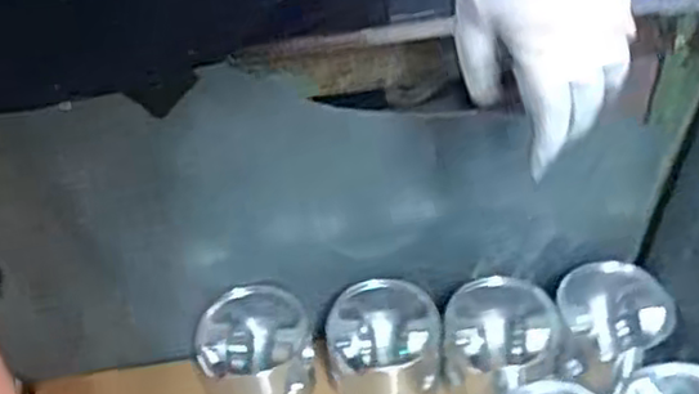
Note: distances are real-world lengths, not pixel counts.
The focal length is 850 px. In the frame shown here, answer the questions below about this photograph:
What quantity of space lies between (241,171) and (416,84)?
0.481ft

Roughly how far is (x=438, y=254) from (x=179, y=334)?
237 mm

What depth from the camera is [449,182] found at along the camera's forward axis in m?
0.677

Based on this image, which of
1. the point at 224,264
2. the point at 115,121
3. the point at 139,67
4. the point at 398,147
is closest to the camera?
the point at 139,67

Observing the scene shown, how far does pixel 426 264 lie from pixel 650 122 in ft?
0.744

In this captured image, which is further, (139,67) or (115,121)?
(115,121)

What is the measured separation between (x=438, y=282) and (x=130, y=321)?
271mm

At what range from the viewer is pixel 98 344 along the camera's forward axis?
76.0 centimetres

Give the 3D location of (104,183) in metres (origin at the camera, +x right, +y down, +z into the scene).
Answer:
(-0.174, -0.010, 0.609)

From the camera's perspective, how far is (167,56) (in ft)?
1.501

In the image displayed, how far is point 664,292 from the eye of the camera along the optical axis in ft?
2.247

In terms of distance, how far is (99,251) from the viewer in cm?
67.4

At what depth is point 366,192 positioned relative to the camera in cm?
68.2

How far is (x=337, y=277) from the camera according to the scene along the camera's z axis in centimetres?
75.1

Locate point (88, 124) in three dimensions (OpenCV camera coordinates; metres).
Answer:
(-0.174, -0.049, 0.569)

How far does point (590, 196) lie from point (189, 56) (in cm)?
36.6

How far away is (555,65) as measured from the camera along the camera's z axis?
0.420m

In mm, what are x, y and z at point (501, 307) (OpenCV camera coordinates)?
(125, 90, 706)

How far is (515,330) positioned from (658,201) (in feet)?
0.515

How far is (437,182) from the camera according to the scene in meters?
0.676

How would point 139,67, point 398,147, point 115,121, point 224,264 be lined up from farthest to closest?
point 224,264 > point 398,147 > point 115,121 > point 139,67

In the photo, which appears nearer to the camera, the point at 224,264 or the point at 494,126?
the point at 494,126
